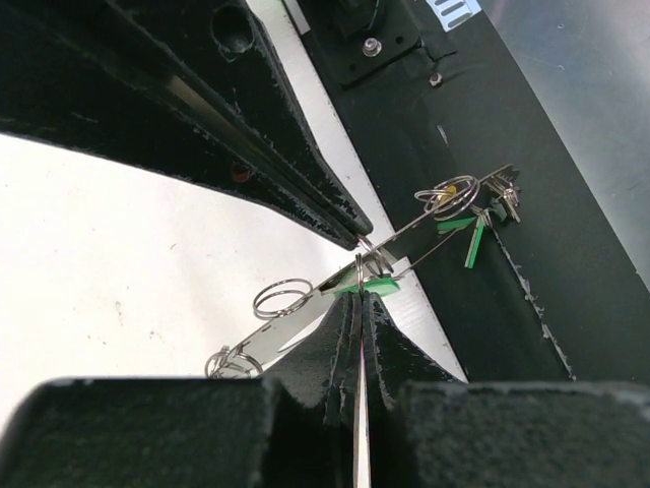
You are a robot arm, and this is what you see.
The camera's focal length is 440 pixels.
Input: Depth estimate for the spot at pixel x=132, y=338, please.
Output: 380 millimetres.
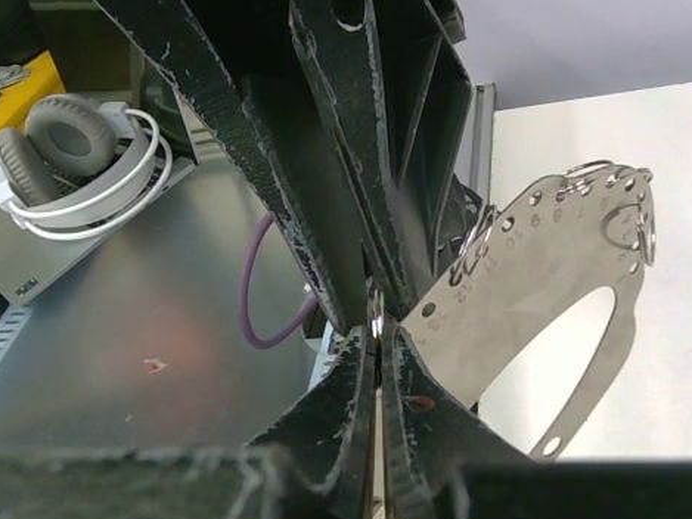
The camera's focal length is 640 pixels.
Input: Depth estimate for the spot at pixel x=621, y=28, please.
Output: 641 millimetres.
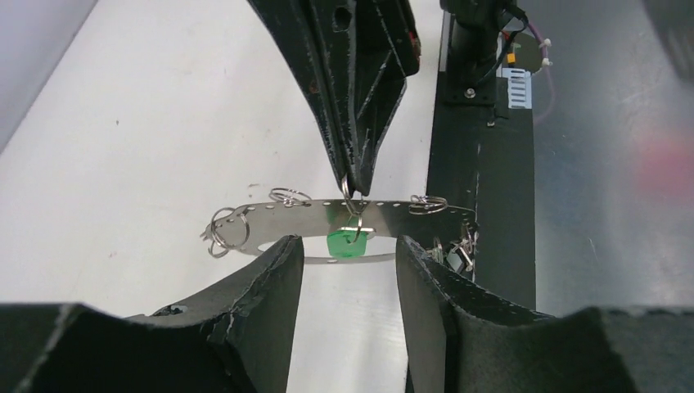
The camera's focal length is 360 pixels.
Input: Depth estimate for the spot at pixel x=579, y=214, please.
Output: 411 millimetres.
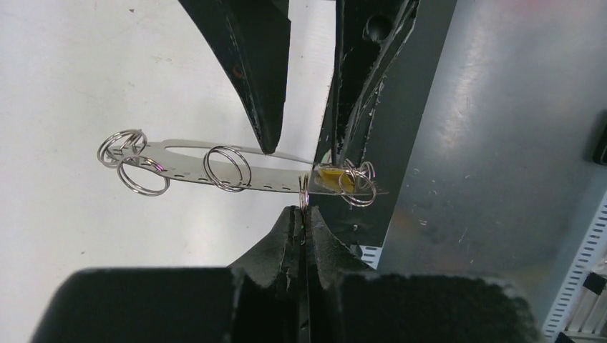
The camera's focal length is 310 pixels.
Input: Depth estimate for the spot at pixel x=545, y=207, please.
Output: 470 millimetres.
